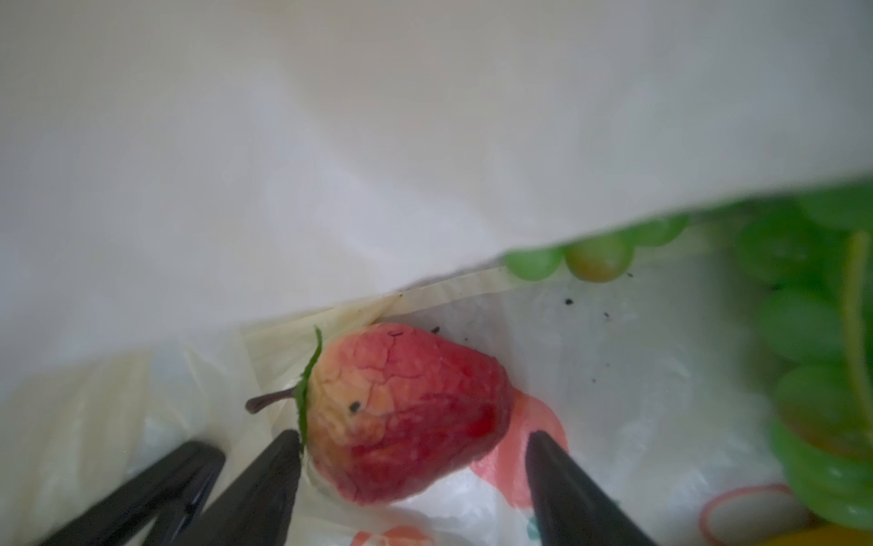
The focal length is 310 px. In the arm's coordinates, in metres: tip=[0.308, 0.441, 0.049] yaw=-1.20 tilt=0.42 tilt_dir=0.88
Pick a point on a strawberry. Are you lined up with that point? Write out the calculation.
Strawberry: at (406, 406)
Spot straight below the gripper: (419, 447)
Offset right in the picture ≈ -0.002 m
Offset up in the picture ≈ 0.017 m
Picture right, in the arm's axes = (cos(yaw), sin(yaw)) = (cos(-1.20), sin(-1.20)) = (0.362, -0.932)
Picture up, in the arm's axes = (-sin(yaw), cos(yaw)) = (0.932, 0.362)
Move = offset right × picture right + offset up × picture up = -0.002 × (0.362, -0.932) + 0.017 × (0.932, 0.362) = (0.015, 0.008) m
Goal = tip + move = (0.308, 0.441) + (0.015, 0.008) = (0.323, 0.449) m
Distance to move = √(0.015² + 0.008²) = 0.017 m
Lined up (within 0.02 m)? 0.017 < 0.02, so yes
